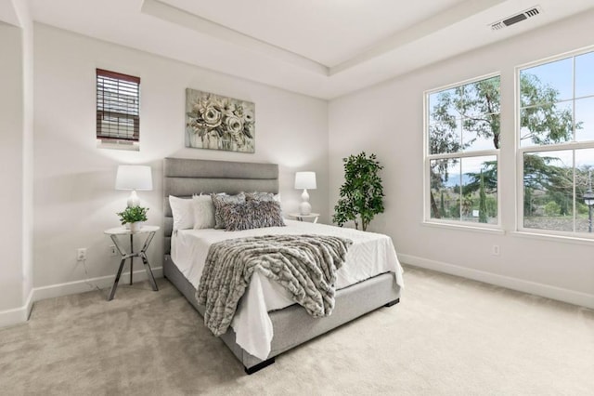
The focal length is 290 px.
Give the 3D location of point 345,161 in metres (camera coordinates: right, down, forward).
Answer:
(0.81, -0.61, 4.80)

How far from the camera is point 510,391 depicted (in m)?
1.59

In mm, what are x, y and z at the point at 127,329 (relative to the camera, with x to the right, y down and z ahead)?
(-1321, 1024, 2260)

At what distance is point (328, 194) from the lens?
5.41m

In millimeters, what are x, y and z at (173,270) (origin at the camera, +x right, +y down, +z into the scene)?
(-1372, 807, 3209)

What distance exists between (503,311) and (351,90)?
371 cm

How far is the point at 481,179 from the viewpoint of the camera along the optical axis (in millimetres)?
3510

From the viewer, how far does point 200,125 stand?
3854 millimetres

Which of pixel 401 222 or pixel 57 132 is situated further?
pixel 401 222

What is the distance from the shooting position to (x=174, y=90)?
3.64 metres

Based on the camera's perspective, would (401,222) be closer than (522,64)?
No

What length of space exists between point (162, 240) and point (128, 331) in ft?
4.78

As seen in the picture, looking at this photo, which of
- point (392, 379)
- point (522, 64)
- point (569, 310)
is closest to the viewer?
point (392, 379)

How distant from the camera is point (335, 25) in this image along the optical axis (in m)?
3.21

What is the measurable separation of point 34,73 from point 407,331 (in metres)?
4.13

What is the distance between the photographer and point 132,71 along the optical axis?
3.34 meters

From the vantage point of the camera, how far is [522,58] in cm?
308

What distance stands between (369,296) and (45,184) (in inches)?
130

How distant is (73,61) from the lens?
3.01m

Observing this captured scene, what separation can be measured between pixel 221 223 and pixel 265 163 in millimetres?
1643

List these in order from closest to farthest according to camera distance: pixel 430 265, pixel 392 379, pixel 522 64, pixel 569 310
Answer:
pixel 392 379, pixel 569 310, pixel 522 64, pixel 430 265

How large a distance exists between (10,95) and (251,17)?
223 centimetres

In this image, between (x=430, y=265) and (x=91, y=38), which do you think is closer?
(x=91, y=38)
